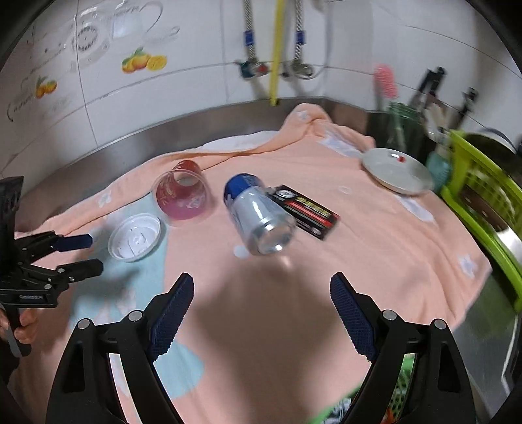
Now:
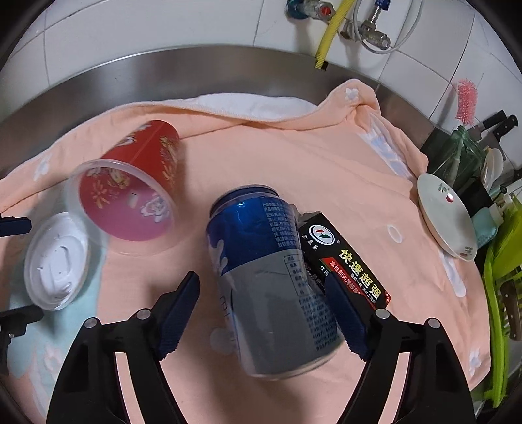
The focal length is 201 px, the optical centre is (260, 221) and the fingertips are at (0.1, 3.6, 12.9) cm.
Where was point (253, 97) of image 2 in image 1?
[236, 137]
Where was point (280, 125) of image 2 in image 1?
[258, 150]
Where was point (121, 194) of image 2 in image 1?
[173, 200]
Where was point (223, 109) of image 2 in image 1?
[220, 149]
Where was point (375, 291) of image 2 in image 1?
[325, 213]
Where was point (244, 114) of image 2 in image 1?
[233, 149]
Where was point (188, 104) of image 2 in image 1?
[199, 150]
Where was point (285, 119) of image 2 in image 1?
[259, 145]
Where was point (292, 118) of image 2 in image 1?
[264, 143]
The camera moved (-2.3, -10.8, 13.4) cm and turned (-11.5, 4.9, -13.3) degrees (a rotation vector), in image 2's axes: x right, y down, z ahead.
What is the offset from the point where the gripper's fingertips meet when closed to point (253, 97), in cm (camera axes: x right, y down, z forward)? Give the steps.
Same point in image 1: (236, 137)
Lens distortion: too large to triangulate
Depth ~ 24.4 cm
Right of the camera ~ -0.9 cm
Down from the camera ~ -17.6 cm
Offset = (right, down, depth) - fingertips = (-0.9, -17.6, 24.4) - (0.1, 3.6, 12.9) = (-1.0, -21.2, 11.5) cm
Would the fingertips close on that exact spot? no
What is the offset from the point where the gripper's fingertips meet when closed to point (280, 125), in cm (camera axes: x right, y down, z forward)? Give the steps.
Same point in image 1: (258, 150)
Lens distortion: too large to triangulate
Depth ~ 26.4 cm
Right of the camera ~ 2.9 cm
Down from the camera ~ -13.8 cm
Offset = (right, down, depth) - fingertips = (2.9, -13.8, 26.4) - (0.1, 3.6, 12.9) = (2.8, -17.4, 13.5) cm
Would the fingertips close on that exact spot? no
